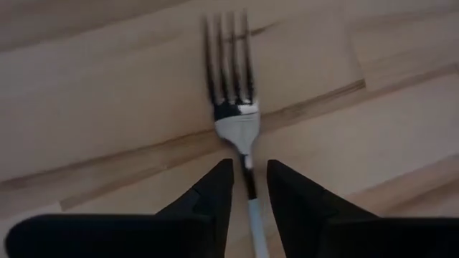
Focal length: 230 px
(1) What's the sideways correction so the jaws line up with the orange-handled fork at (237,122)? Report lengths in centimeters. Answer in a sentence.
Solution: I need to move sideways to line up with the orange-handled fork at (237,122), and the move is 0.7 centimetres left.
